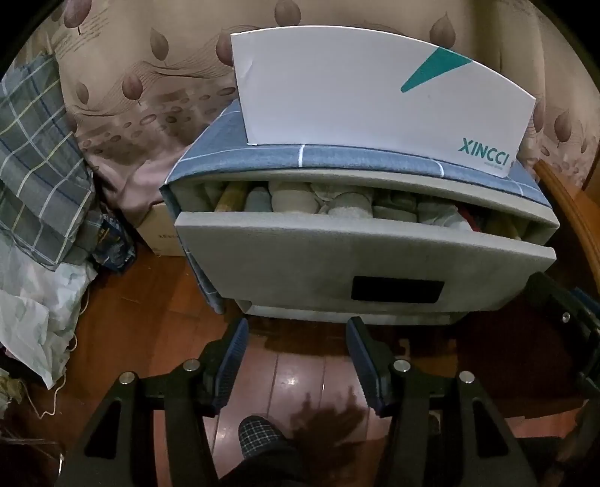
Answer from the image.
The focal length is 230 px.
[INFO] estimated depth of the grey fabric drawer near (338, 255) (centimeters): 20.4
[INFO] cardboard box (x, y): (161, 229)
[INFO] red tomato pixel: Not in view.
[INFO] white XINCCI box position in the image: (356, 86)
